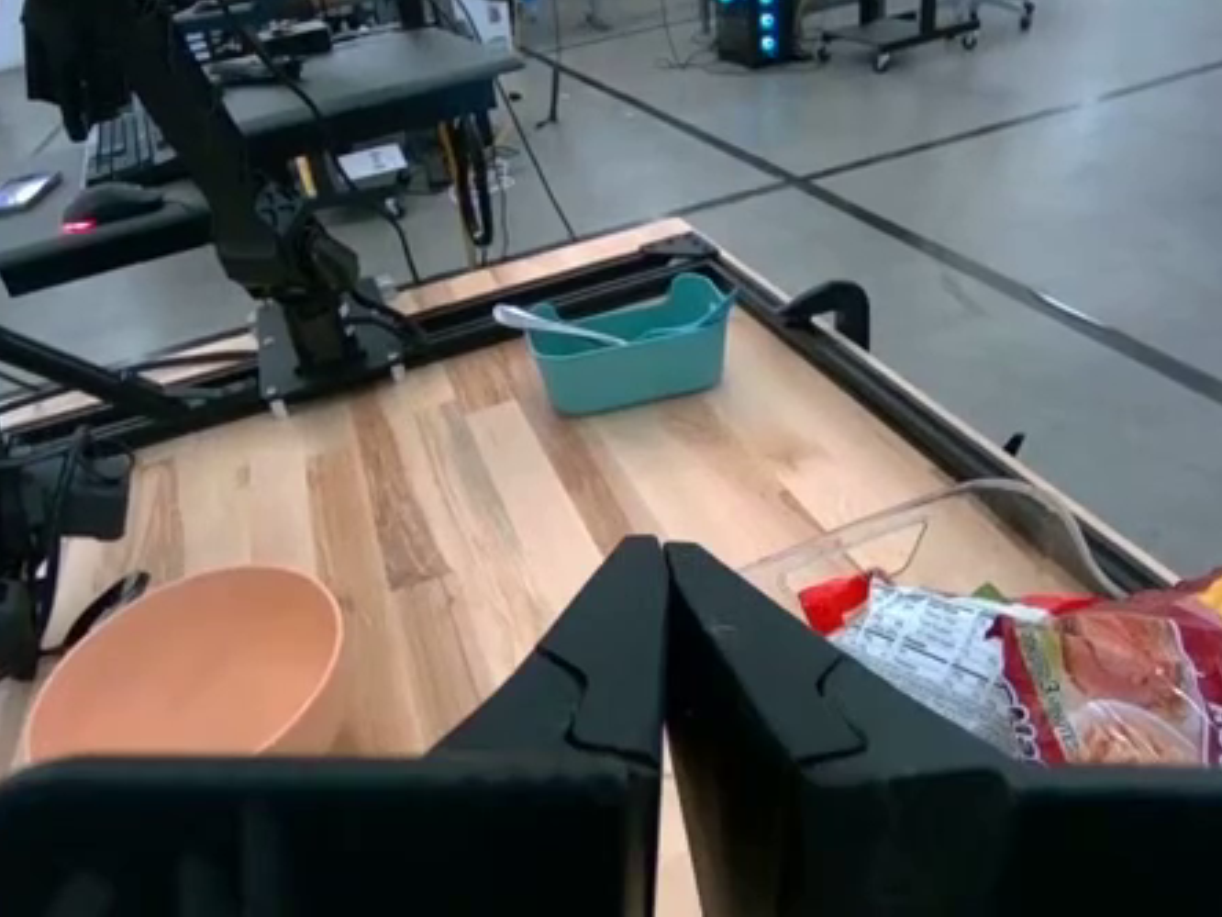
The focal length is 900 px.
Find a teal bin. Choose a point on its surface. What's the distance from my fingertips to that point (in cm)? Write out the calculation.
Where the fingertips would meet: pixel (669, 577), depth ~ 10.9 cm
Teal bin: pixel (601, 378), depth ~ 67.9 cm
Forward = object depth - fingertip depth = 67.9 - 10.9 = 57.0 cm
Right of the fingertips ~ 0.3 cm
Down from the fingertips ~ -5.4 cm
Total distance = sqrt(forward**2 + right**2 + down**2) = sqrt(57.0**2 + 0.3**2 + (-5.4)**2) = 57.3 cm
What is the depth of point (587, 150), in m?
4.19
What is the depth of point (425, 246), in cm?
328.9
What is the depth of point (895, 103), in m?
4.11
